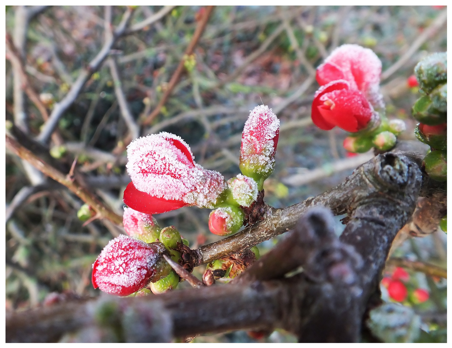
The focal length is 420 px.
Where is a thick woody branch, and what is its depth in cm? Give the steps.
Pixel: (259, 299)
Opposite edges: (9, 340), (414, 204)
Size in the image = √((414 - 9)² + (340 - 204)²) = 427 px
True size ≈ 7.6 cm
Depth = focal length · true size / size in the image = 420 · 7.6 / 427 = 7.5 cm
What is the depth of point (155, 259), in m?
0.11
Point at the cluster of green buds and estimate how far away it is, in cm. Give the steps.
Pixel: (432, 112)
Opposite edges: (430, 54), (435, 179)
Size in the image = √((435 - 430)² + (179 - 54)²) = 125 px
True size ≈ 3.1 cm
Depth = focal length · true size / size in the image = 420 · 3.1 / 125 = 10.4 cm
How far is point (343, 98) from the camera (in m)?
0.13
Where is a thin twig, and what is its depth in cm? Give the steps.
Pixel: (82, 80)
Opposite edges: (39, 140), (131, 10)
Size in the image = √((131 - 39)² + (140 - 10)²) = 159 px
True size ≈ 8.7 cm
Depth = focal length · true size / size in the image = 420 · 8.7 / 159 = 23.0 cm
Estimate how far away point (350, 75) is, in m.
0.14
